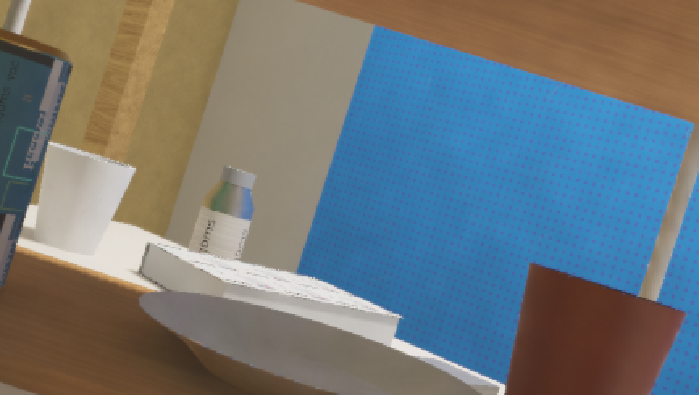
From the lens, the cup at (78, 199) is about 72.2 centimeters away.
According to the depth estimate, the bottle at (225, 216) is 81.7 centimeters from the camera.
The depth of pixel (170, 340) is 47.4 centimeters.
